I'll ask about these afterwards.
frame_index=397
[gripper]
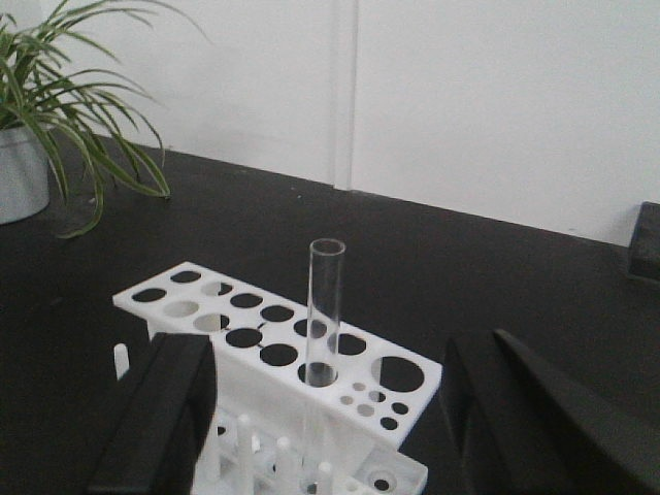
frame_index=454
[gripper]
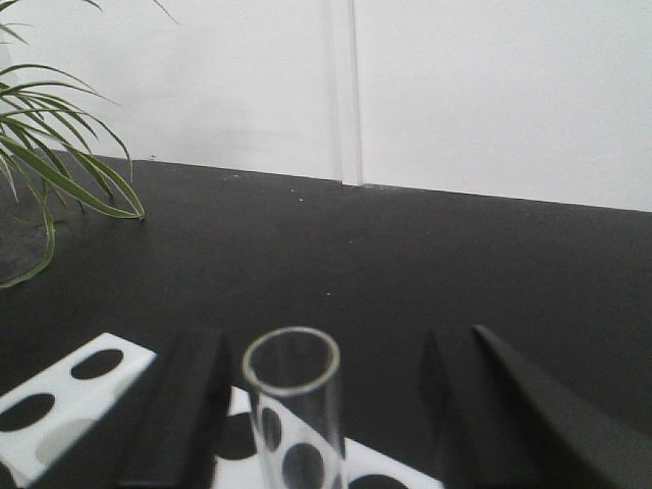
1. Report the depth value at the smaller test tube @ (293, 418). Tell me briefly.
Approximately 92 millimeters.
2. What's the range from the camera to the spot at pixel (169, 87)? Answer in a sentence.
I'd estimate 813 millimeters.
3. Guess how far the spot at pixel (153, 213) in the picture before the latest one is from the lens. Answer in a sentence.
It's 742 millimeters away.
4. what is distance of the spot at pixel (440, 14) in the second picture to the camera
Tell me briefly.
570 millimeters.
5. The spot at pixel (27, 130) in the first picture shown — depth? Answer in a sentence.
It's roughly 664 millimeters from the lens.
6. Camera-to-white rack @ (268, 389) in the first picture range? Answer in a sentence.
The white rack @ (268, 389) in the first picture sits about 317 millimeters away.
